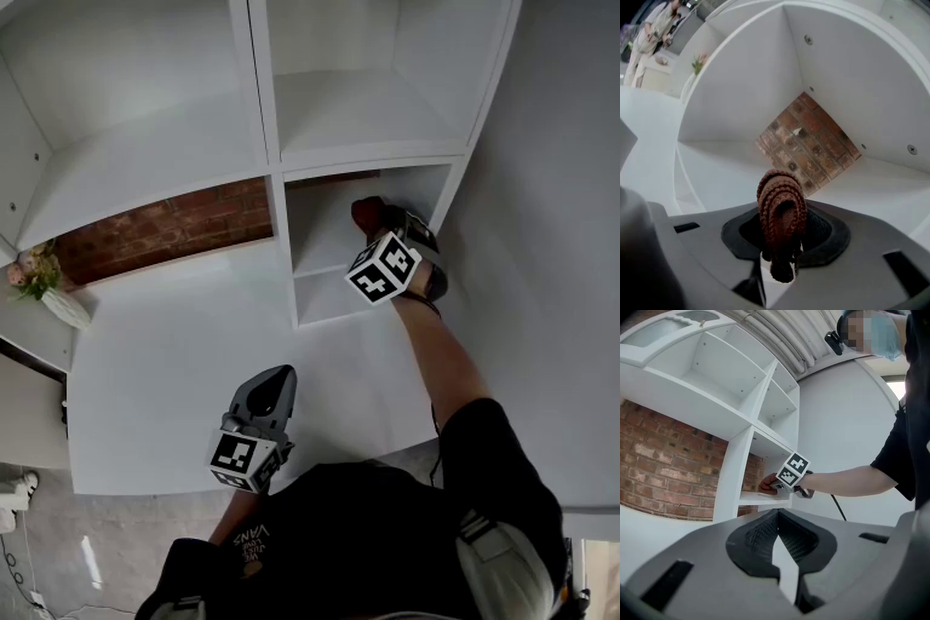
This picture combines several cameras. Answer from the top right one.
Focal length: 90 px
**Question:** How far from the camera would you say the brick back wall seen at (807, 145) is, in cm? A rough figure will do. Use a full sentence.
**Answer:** The estimated depth of the brick back wall seen at (807, 145) from the camera is 33 cm.

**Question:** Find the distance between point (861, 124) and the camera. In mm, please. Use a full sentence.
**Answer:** Looking through the camera, point (861, 124) is about 115 mm away.

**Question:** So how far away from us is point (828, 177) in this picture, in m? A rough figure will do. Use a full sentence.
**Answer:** Point (828, 177) appears at a camera distance of 0.31 m.

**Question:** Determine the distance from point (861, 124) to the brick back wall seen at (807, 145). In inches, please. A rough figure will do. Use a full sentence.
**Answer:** Between point (861, 124) and the brick back wall seen at (807, 145), the distance is 9 in.

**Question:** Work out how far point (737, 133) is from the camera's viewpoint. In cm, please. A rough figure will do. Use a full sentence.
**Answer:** In this image, the depth of point (737, 133) is roughly 22 cm.

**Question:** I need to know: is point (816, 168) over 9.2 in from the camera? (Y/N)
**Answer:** Y

